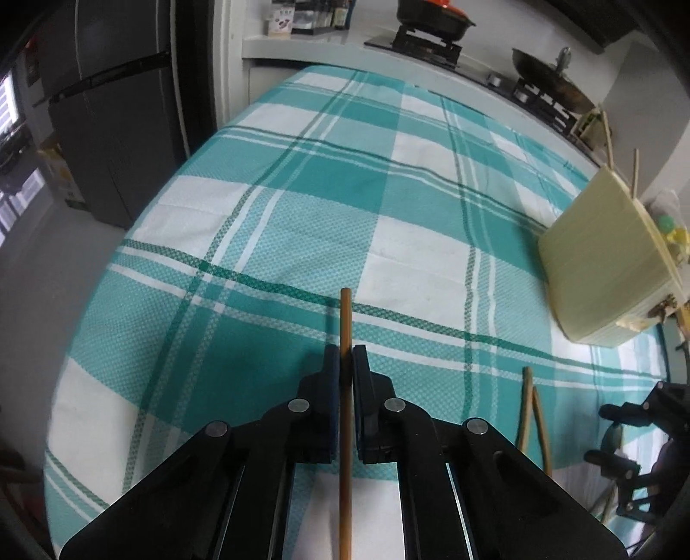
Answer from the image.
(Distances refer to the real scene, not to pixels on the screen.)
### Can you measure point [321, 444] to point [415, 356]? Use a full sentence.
Measured point to point, point [321, 444] and point [415, 356] are 9.3 cm apart.

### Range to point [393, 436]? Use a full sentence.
As far as I can tell, point [393, 436] is 7.0 cm from the camera.

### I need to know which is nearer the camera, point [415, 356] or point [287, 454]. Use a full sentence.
Between point [415, 356] and point [287, 454], the lens is nearest to point [287, 454].

